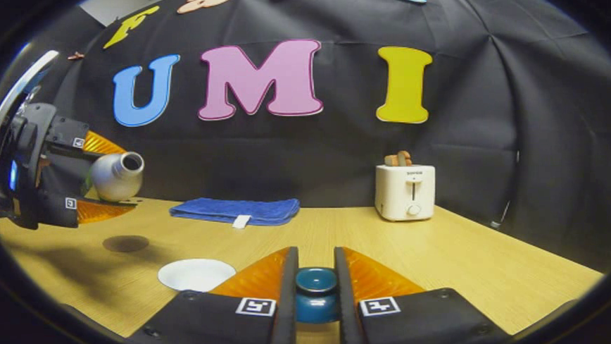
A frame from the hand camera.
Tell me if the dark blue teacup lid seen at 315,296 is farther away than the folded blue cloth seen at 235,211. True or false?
False
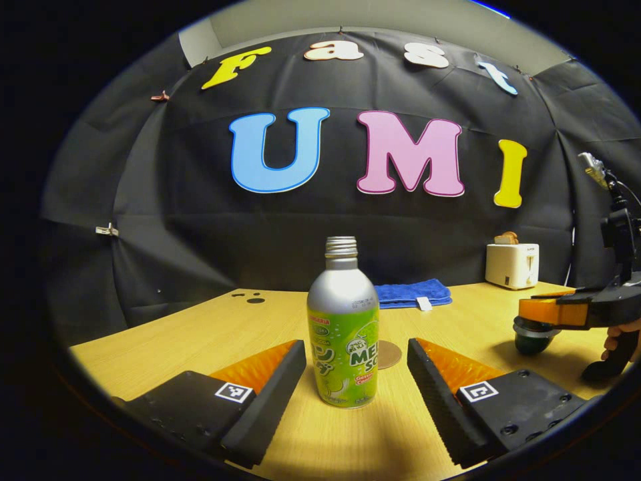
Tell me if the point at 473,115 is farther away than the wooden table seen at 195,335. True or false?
True
